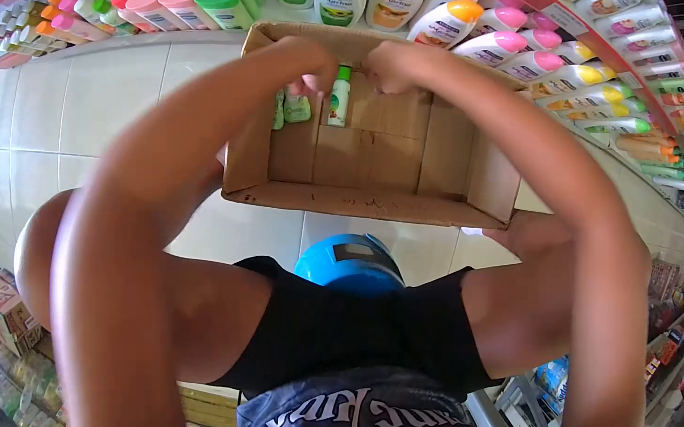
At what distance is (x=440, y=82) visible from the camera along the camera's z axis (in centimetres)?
25.5

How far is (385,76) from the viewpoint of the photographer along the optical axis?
31.7cm

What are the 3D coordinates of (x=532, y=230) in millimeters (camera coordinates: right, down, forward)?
(328, 30, 411)

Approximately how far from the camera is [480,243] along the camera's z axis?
2.292ft

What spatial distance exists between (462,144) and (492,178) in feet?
0.483

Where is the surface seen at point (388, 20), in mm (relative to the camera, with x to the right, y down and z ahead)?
(84, -336, 411)

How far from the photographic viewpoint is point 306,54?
26.7cm

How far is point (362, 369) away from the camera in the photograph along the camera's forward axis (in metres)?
0.312

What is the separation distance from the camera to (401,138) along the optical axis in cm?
62.6

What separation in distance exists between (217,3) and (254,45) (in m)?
0.093

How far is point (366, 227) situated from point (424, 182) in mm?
175

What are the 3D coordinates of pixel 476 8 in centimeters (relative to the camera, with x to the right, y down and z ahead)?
(19.0, -28.6, 29.0)

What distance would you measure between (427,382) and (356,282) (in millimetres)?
226

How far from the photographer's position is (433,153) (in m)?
0.640

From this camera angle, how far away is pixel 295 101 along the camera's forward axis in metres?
0.558

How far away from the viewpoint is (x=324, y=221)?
0.674 m
